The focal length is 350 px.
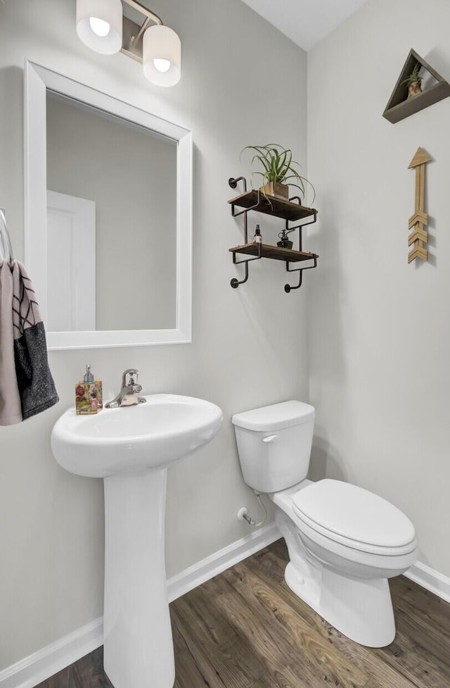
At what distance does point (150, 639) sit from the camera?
1071mm

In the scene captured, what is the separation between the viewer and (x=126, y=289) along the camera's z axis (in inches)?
52.1

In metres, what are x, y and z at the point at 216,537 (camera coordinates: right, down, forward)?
(-0.04, 0.89, 1.61)

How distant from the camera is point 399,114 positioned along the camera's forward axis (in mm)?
1525

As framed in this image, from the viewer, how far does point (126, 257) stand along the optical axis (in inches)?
52.0

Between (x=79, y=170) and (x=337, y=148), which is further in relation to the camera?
(x=337, y=148)

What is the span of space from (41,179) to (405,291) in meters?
1.50

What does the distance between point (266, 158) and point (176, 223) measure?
566mm

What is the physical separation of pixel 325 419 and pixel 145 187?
1466mm

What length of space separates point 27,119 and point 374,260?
1.49 metres

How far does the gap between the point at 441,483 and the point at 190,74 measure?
202 cm

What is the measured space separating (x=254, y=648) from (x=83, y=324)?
1.29 meters

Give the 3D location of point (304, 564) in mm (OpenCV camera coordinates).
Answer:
(344, 957, 1521)

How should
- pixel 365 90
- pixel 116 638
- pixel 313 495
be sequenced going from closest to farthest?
1. pixel 116 638
2. pixel 313 495
3. pixel 365 90

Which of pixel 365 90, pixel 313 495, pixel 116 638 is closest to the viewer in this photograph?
pixel 116 638

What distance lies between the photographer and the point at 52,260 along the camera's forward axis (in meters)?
1.13

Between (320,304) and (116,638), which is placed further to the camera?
(320,304)

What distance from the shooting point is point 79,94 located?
1164mm

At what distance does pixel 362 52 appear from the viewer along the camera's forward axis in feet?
5.56

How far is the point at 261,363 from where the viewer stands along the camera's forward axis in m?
1.77

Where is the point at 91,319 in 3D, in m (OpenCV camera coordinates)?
(-0.47, -0.09, 1.23)

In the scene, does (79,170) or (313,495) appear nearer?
(79,170)

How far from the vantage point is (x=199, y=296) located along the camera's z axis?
1519 mm
